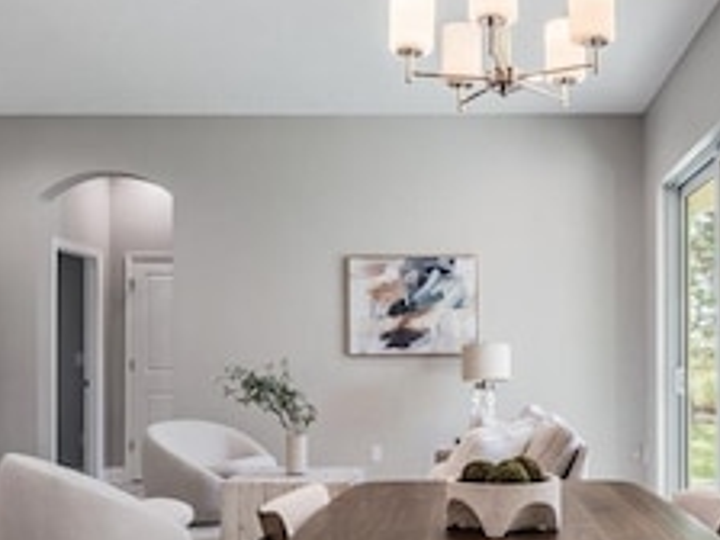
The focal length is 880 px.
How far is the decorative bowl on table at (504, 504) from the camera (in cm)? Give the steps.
Endpoints: (445, 498), (561, 498)
Physical size ≈ 23.7 cm
Size in pixels = 561 - 445 = 116 px
Depth = focal length * physical size / size in pixels = 880 * 23.7 / 116 = 179.8 cm
